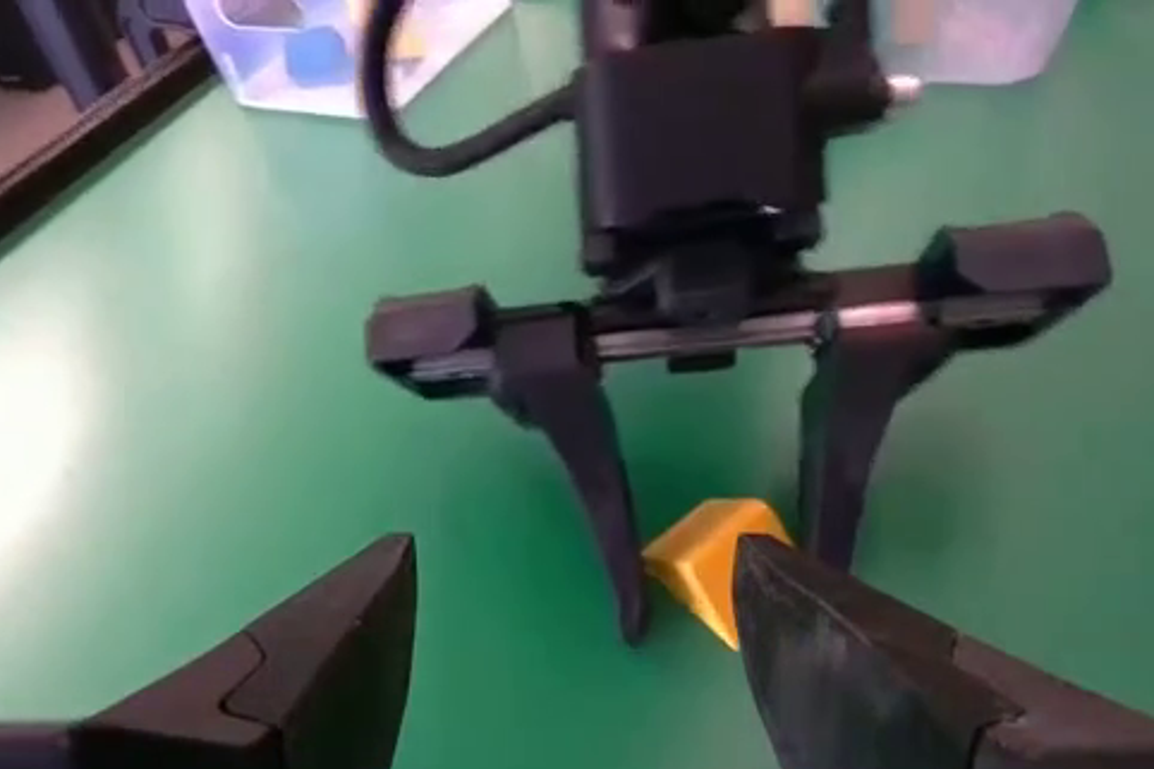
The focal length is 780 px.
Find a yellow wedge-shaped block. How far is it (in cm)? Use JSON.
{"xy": [690, 554], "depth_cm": 20.6}
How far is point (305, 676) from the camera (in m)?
0.065
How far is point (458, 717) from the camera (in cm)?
20.5
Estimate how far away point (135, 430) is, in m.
0.298
